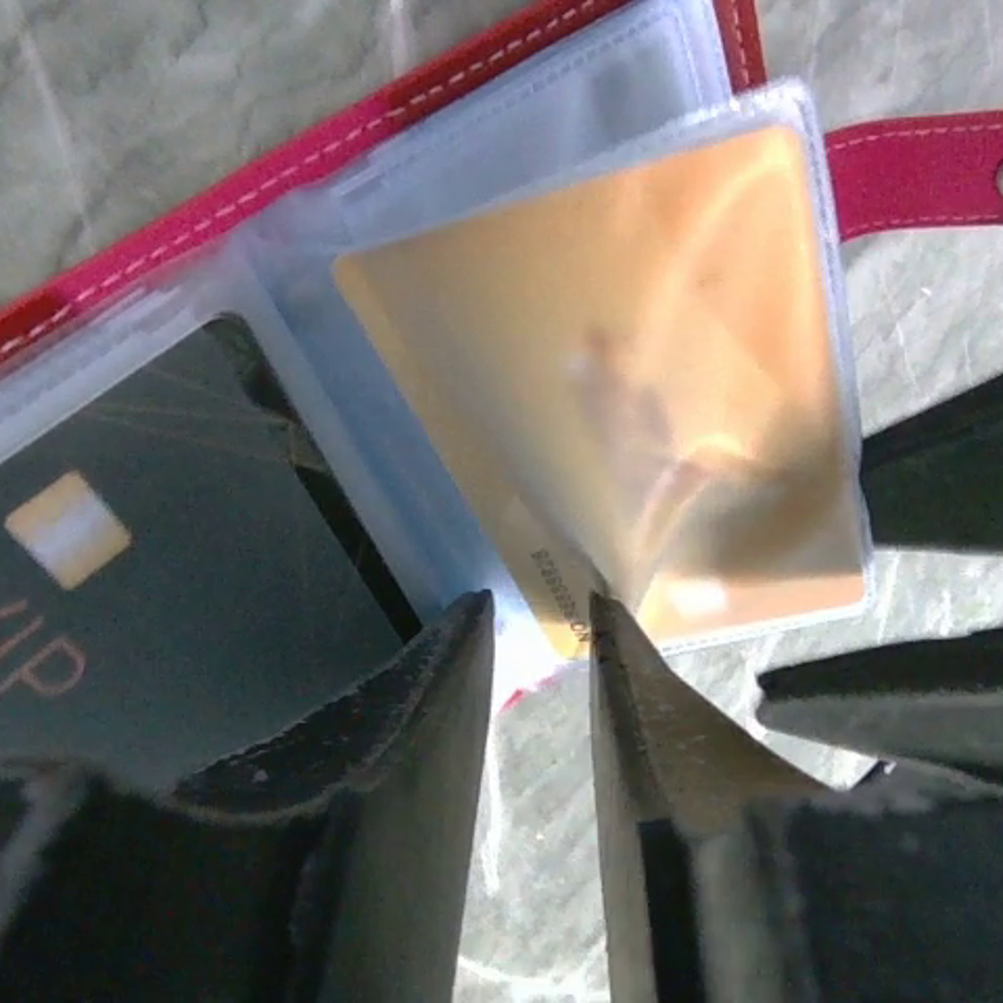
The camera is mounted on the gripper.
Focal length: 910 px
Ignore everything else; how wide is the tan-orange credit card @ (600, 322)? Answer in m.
Just about 0.053 m.
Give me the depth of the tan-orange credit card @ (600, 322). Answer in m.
Its depth is about 0.109 m.
